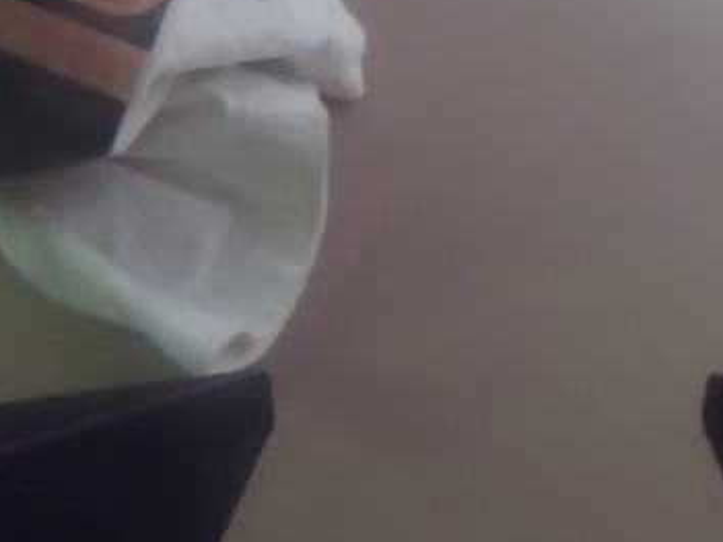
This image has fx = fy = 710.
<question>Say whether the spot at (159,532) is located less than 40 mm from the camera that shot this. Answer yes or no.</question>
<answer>no</answer>
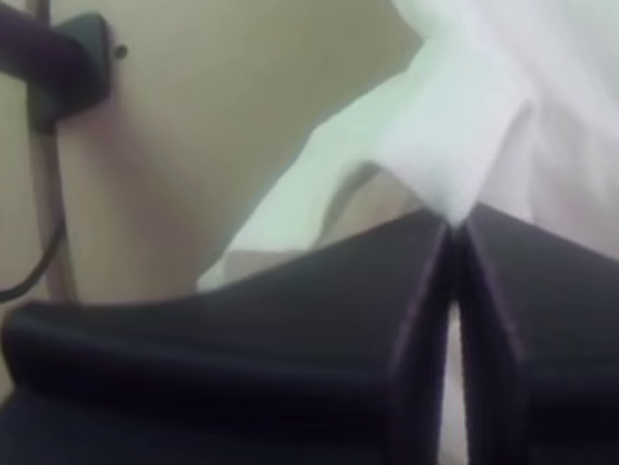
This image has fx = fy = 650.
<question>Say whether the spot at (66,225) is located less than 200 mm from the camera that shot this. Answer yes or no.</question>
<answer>no</answer>
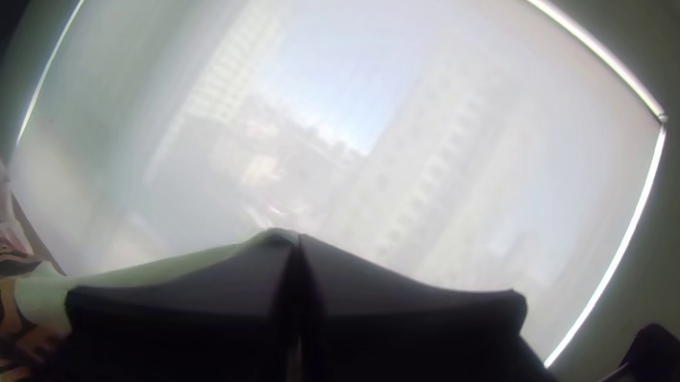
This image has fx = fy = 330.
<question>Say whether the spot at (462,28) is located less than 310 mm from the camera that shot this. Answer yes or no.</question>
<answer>no</answer>
